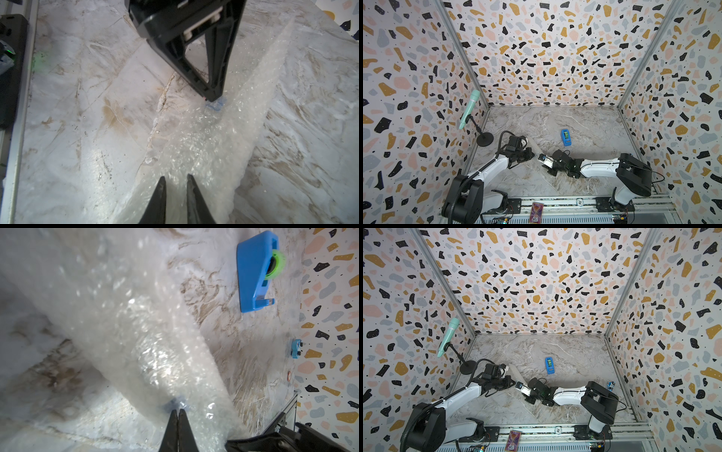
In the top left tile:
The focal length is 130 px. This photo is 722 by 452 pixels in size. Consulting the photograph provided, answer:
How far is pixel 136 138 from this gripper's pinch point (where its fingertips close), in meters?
0.092

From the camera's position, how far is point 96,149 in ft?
0.515

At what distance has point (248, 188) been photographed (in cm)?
15.8

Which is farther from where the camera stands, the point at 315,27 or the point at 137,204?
the point at 315,27

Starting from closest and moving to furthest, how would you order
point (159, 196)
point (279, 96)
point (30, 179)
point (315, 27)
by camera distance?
point (159, 196), point (30, 179), point (279, 96), point (315, 27)

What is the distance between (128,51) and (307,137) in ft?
1.064

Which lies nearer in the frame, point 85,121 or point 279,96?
point 85,121

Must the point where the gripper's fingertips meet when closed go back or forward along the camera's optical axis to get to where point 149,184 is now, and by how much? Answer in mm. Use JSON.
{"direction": "forward", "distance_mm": 52}

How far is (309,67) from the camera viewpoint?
26.3 centimetres

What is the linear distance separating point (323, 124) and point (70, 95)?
15.81 inches

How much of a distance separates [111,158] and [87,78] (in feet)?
0.404

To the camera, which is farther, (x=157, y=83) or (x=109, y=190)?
(x=157, y=83)

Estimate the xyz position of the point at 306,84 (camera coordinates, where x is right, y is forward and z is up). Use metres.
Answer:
(0.251, 0.242, 0.047)

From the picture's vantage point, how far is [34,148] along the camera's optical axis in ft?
0.492

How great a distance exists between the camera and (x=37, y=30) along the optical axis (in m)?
0.221

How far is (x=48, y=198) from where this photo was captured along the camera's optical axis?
0.133m

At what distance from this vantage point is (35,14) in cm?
23.5

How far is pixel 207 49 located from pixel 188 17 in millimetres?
49

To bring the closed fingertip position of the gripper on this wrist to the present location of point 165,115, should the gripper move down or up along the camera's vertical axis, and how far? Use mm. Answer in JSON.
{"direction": "up", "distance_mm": 44}

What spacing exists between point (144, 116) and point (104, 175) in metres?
0.082

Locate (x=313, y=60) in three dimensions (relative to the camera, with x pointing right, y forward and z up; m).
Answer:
(0.299, 0.273, 0.103)

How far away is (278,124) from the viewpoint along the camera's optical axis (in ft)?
0.656

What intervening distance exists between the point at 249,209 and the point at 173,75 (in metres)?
0.201

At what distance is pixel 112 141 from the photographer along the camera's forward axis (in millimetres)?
162

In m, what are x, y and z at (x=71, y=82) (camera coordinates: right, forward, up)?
(-0.158, 0.189, 0.040)

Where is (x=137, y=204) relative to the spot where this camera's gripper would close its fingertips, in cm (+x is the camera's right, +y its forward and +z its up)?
(-4.4, 4.3, -4.5)

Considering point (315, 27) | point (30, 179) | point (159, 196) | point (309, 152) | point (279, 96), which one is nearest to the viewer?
point (159, 196)
